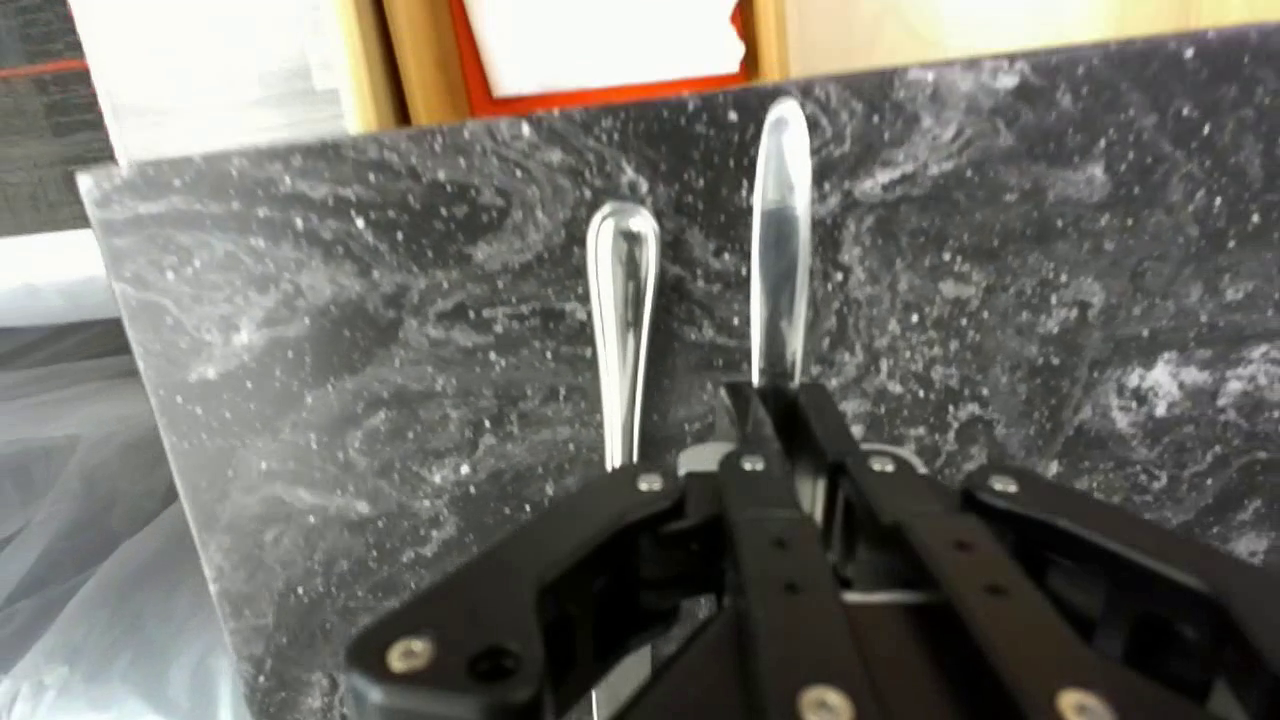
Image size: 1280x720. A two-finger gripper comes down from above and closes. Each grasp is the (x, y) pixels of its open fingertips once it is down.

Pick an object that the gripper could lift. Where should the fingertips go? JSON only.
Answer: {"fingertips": [[515, 270], [726, 306]]}

